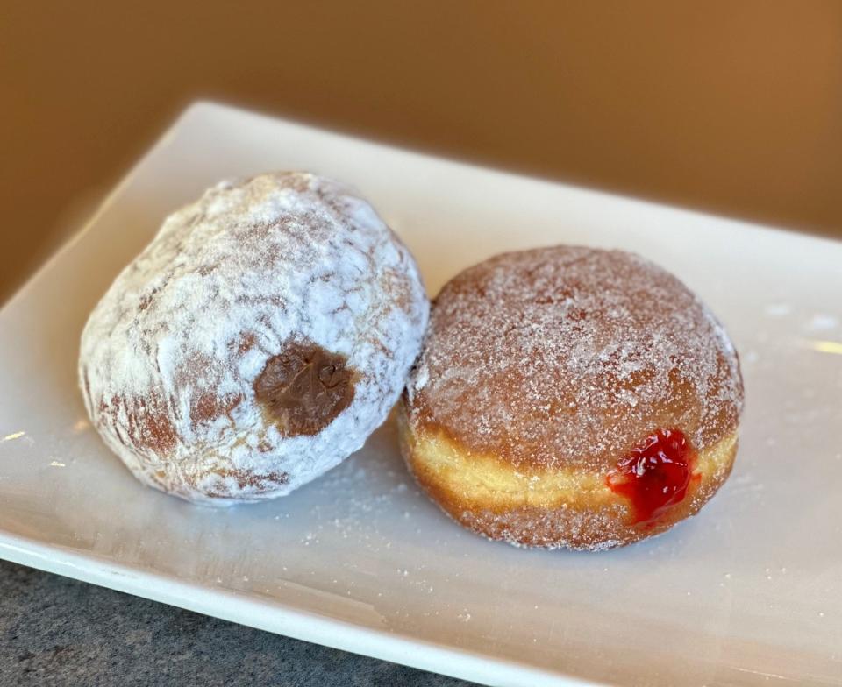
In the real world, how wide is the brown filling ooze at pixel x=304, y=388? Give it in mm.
~25 mm.
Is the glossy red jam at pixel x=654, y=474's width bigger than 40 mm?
No.
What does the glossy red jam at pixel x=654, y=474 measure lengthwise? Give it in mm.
~27 mm.
